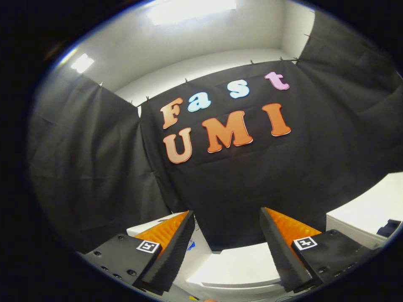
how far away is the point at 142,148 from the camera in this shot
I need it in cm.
162.2cm

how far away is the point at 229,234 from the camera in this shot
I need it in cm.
112.3cm

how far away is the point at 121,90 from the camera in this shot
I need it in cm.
252.0cm

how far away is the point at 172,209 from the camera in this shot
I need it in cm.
145.7cm

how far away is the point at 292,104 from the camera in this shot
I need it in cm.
105.2cm

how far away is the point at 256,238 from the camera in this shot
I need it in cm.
100.2cm

